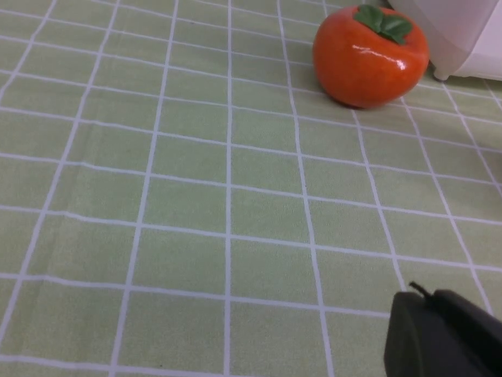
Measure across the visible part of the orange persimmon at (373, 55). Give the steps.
Real size ≈ 8.4 cm
Opposite edges: (314, 64), (428, 48)
Size in pixels = √((428 − 314)² + (64 − 48)²) = 115 px
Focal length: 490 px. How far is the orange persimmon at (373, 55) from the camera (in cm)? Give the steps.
Depth = focal length × real size / size in pixels = 490 × 8.4 / 115 = 35.8 cm
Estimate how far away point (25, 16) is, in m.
0.376
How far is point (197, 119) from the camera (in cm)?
33.3
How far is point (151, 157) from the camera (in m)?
0.299
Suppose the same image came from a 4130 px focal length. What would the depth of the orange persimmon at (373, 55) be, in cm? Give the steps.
Depth = focal length × real size / size in pixels = 4130 × 8.4 / 115 = 301.7 cm
